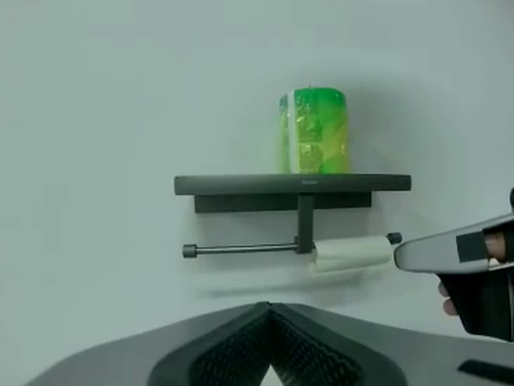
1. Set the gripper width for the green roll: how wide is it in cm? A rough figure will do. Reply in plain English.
From the image, the width of the green roll is estimated at 8 cm.
